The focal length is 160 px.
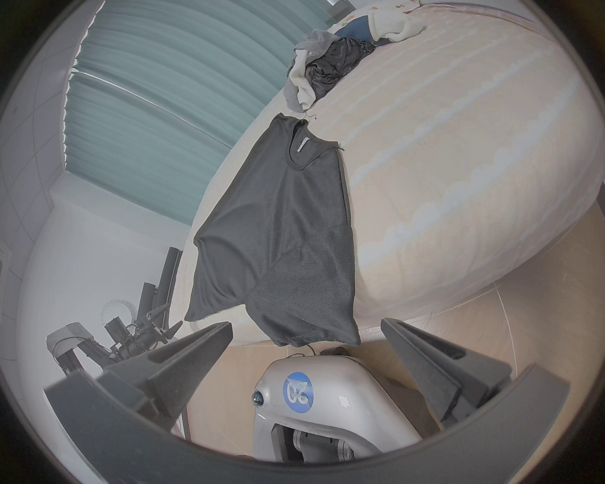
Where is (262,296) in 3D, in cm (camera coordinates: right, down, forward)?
(-4.9, 6.9, 19.7)

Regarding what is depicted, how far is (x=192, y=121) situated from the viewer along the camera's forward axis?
3.926 ft

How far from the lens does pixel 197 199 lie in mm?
2013

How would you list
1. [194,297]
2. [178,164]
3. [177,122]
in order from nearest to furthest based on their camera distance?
[194,297] < [177,122] < [178,164]

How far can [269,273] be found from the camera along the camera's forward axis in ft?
0.67

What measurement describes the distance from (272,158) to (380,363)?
2.158 ft

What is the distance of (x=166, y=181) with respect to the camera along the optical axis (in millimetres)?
1649

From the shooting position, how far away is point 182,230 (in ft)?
7.50

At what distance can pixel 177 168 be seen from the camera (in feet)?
5.13

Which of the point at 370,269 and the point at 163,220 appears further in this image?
the point at 163,220

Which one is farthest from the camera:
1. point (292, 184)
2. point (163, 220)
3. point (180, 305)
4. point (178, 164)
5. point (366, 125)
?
point (163, 220)

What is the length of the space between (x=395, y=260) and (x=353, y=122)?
20.5cm

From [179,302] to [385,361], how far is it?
0.90 metres

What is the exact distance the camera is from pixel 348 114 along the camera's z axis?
0.22 metres

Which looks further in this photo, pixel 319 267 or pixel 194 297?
pixel 194 297

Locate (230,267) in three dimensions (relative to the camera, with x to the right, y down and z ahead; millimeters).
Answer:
(-142, 51, 309)

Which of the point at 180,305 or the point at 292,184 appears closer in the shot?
the point at 292,184

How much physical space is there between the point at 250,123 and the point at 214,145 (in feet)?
1.53

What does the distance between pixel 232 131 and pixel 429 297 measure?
1.91 m

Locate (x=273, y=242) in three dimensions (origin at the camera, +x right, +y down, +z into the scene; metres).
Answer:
(-0.039, 0.001, 0.220)

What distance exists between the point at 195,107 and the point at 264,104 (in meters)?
0.67

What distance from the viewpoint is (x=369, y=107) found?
0.19m

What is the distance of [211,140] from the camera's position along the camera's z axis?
1.41m
